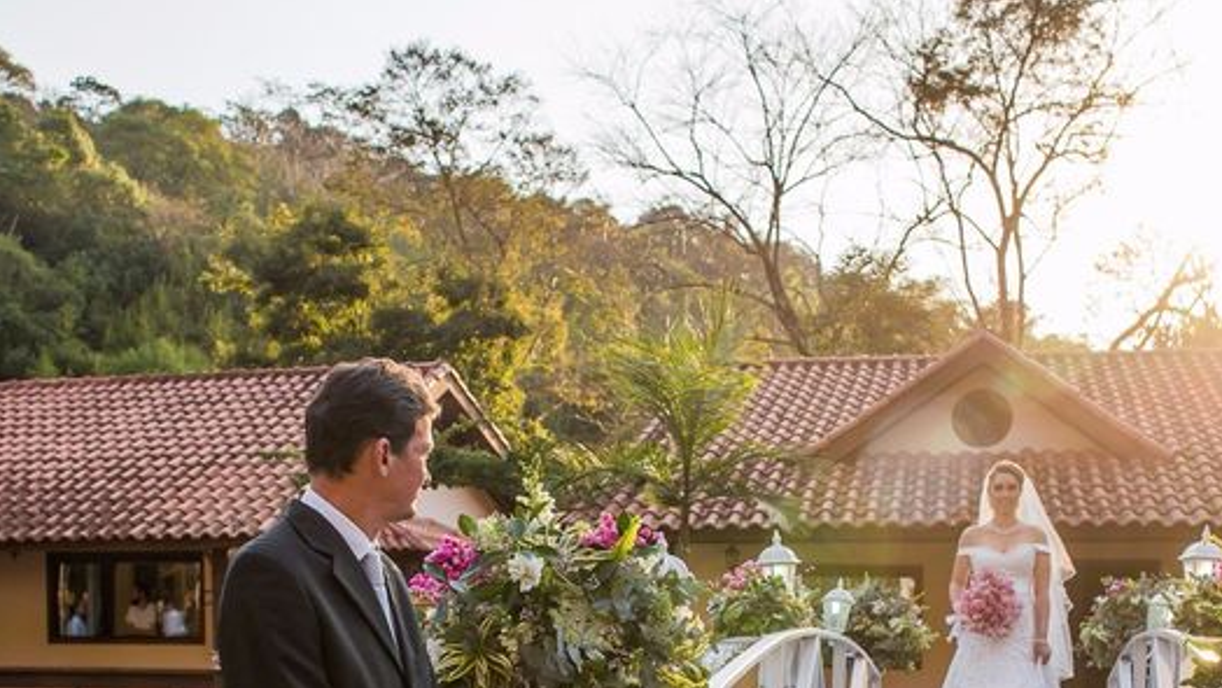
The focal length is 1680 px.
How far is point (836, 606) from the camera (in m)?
11.828
